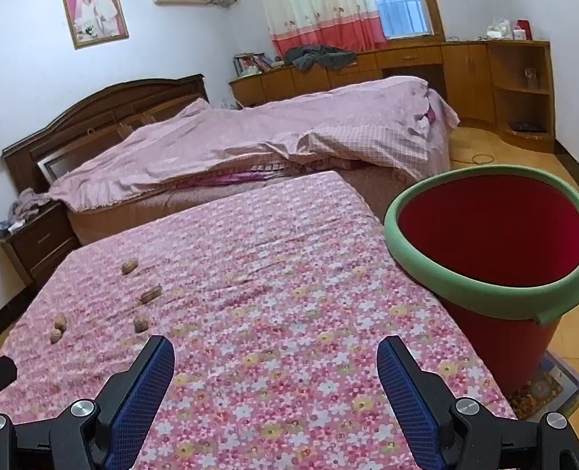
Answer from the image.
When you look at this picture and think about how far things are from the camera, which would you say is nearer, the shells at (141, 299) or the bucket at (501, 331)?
The bucket
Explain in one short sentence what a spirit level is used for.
A spirit level is used to check whether a surface is perfectly horizontal or vertical.
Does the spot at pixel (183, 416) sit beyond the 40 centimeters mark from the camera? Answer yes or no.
No
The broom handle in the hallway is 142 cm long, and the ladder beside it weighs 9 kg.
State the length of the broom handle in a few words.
142 cm long
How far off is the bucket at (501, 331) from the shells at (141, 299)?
37.6 centimeters
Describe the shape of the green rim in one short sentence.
The green rim is round.
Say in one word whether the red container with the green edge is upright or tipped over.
Upright
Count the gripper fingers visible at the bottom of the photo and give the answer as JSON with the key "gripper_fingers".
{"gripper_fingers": 2}
